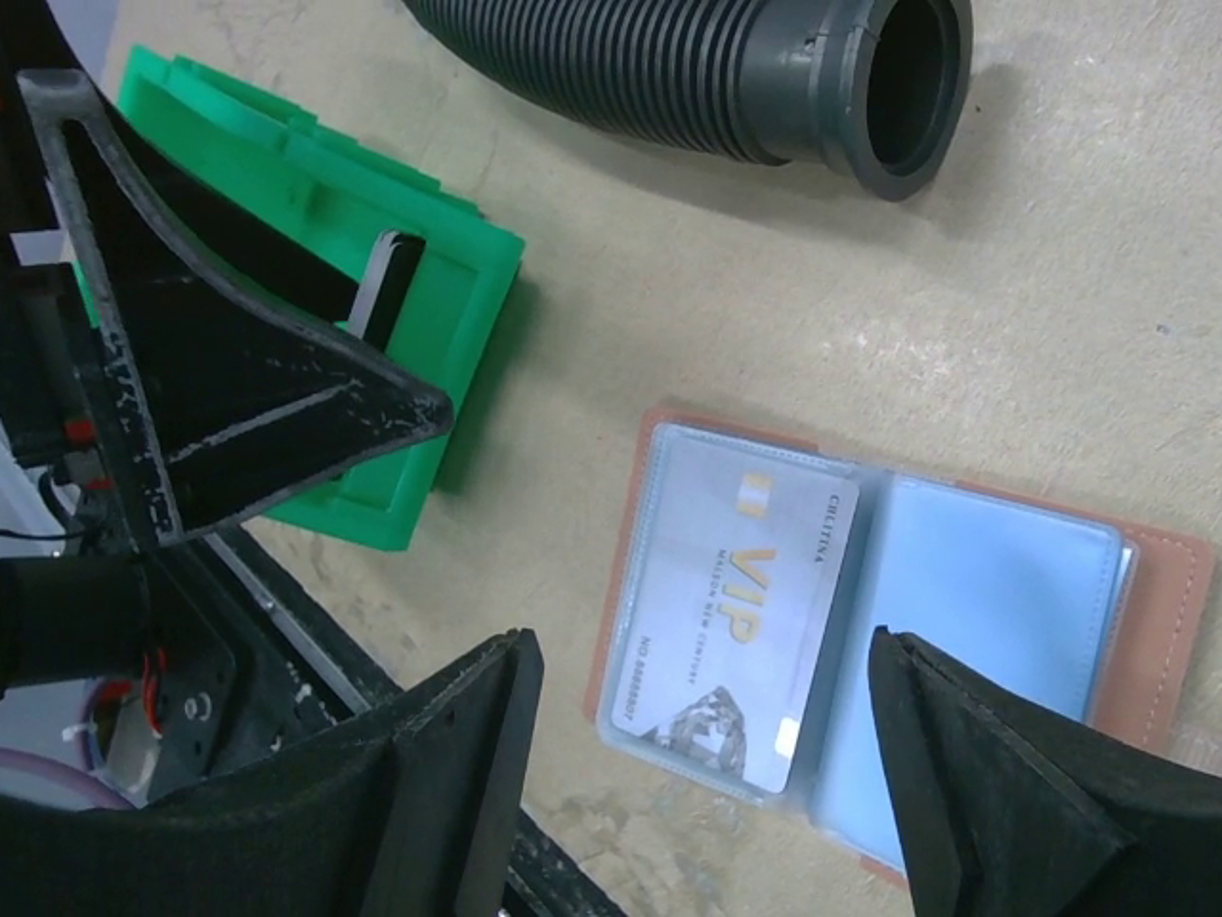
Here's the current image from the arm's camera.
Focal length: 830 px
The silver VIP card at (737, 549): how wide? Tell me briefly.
Around 5.8 cm, I'd say.
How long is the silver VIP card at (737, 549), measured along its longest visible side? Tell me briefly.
close to 9.0 cm
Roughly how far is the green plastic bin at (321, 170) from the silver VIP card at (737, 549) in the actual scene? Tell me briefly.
I get 17.0 cm.
